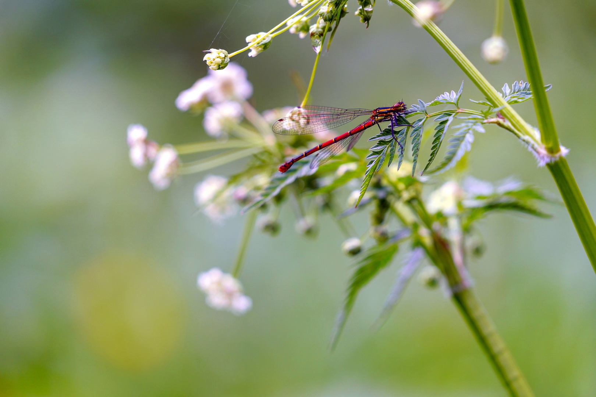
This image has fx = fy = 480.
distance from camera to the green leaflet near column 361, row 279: 11.8 centimetres
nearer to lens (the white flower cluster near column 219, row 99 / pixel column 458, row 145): pixel column 458, row 145
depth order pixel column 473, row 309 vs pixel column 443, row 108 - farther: pixel column 473, row 309
